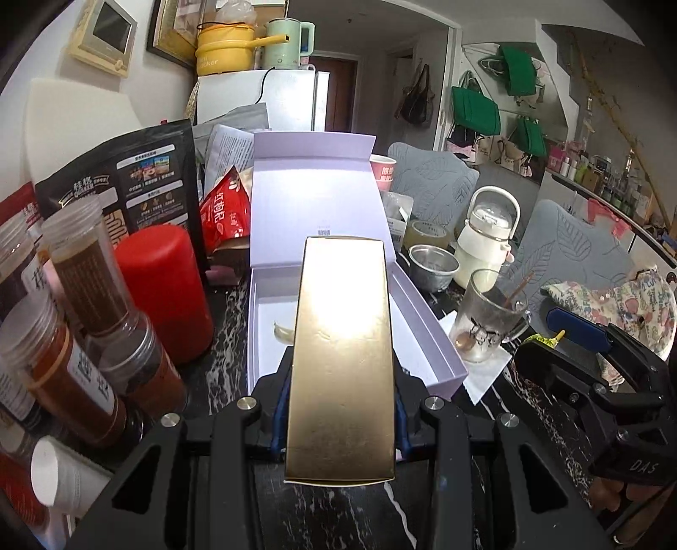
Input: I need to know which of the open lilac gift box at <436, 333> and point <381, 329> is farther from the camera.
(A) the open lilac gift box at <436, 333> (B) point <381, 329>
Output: A
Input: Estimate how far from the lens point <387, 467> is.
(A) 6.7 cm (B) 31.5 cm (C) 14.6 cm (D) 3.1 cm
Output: A
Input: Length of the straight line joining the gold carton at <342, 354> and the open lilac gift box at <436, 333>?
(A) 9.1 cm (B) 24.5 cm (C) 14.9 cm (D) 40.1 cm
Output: B
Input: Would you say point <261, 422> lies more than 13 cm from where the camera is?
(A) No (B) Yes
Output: A
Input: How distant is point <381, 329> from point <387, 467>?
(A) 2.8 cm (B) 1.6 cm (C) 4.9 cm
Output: C
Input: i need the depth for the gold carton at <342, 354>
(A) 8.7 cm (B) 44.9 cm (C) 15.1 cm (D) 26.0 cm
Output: A
